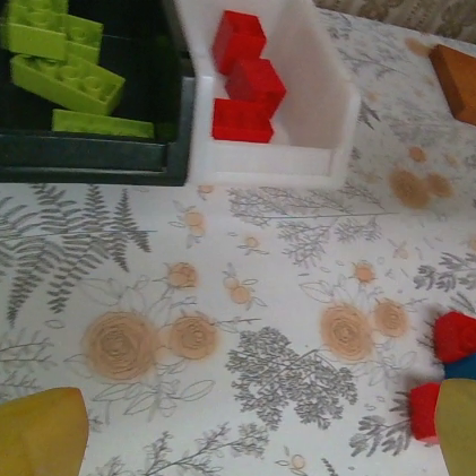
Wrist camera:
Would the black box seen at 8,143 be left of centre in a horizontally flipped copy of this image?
no
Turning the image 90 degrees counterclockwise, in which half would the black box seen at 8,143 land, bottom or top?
bottom
